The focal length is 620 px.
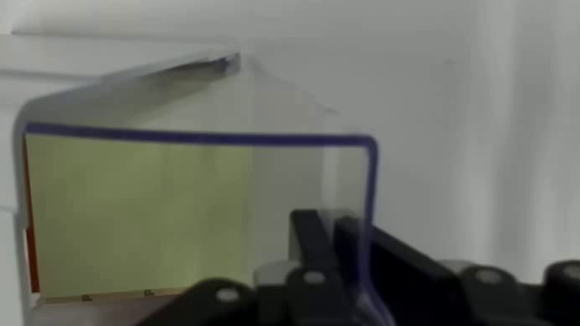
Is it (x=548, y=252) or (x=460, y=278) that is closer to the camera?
(x=460, y=278)

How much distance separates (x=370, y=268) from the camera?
0.146m

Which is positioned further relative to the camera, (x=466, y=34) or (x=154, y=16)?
(x=154, y=16)

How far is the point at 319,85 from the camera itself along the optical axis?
23.0 cm

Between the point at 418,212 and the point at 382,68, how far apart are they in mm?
54

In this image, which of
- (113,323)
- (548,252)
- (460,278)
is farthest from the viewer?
(548,252)

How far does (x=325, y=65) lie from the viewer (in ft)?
0.747

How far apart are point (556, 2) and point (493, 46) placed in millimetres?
22

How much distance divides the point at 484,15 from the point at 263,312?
0.442ft

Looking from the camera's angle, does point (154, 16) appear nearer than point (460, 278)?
No

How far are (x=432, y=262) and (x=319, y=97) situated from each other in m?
0.107

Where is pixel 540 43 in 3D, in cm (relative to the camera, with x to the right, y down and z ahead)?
(7.9, -3.8, 20.8)

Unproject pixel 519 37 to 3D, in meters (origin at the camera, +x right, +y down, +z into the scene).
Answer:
(0.073, -0.041, 0.209)

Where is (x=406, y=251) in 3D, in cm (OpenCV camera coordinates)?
(2.6, 2.0, 14.2)

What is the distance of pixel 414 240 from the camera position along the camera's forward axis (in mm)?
235

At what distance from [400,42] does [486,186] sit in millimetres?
58

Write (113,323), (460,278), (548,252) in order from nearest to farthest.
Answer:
(460,278)
(113,323)
(548,252)

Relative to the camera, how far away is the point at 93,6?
24.7 centimetres

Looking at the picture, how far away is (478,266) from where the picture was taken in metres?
0.131

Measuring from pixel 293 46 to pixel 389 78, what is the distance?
0.037 metres

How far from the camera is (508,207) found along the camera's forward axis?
0.731ft

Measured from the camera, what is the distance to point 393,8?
0.711 feet

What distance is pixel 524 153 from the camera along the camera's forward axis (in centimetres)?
21.7
